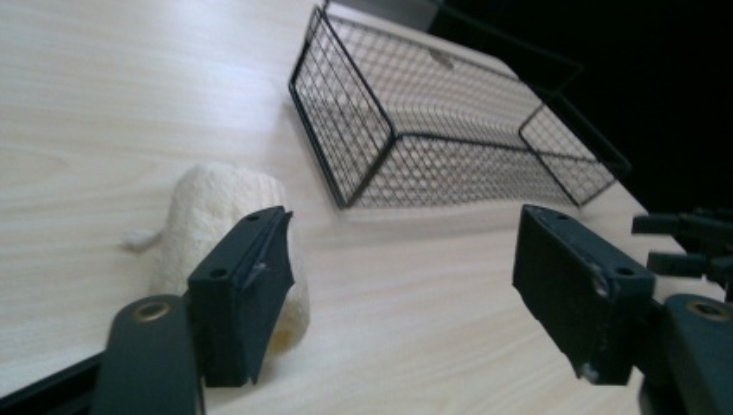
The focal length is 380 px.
In camera coordinates, the surface at column 376, row 381 has a depth of 206 mm.
In the depth comparison of the surface at column 410, row 89 and the surface at column 82, row 99, the closer one is the surface at column 82, row 99.
Of the surface at column 133, row 294 and the surface at column 57, row 70, the one farther from the camera is the surface at column 57, row 70.
Straight-line distance, the surface at column 286, row 144 to the surface at column 376, row 381: 185 mm.
The surface at column 165, row 19 lies at roughly 326 mm from the camera.
